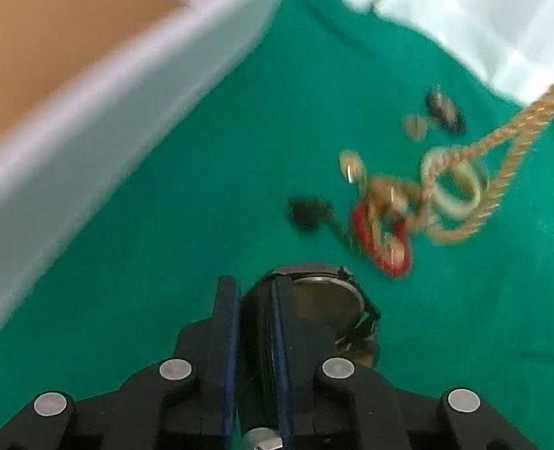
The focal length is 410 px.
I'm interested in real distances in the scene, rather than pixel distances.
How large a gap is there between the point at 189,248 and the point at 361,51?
0.39 metres

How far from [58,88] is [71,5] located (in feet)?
0.42

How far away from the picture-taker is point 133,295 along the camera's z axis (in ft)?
0.74

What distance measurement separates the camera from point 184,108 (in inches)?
12.18

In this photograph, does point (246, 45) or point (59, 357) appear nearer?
point (59, 357)

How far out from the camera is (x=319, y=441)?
6.9 cm

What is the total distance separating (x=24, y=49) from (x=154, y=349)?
0.892 ft

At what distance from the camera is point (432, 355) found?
292 millimetres

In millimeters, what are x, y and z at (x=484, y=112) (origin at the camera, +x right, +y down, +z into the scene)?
(323, -164, 554)

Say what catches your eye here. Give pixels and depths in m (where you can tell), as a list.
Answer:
- green cloth [137, 263]: 0.238 m
- dark watch [321, 309]: 0.146 m
- white cardboard box [4, 144]
- small dark trinkets [444, 111]: 0.496 m

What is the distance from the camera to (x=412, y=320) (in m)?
0.30

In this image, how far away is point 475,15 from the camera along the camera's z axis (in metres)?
0.60

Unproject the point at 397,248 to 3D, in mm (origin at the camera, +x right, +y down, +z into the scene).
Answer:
(102, 21, 333)

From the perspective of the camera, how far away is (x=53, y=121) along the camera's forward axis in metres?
0.15

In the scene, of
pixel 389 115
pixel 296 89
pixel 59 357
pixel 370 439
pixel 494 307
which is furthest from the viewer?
pixel 389 115

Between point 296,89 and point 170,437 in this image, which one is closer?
point 170,437

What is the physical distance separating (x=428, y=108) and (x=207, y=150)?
1.080ft

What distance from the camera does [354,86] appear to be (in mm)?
449
